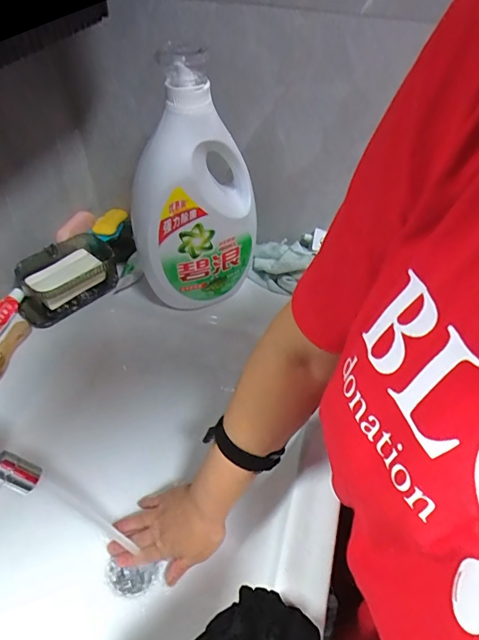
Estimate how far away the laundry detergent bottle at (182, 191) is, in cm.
56.0
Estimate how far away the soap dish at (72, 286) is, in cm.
64.8
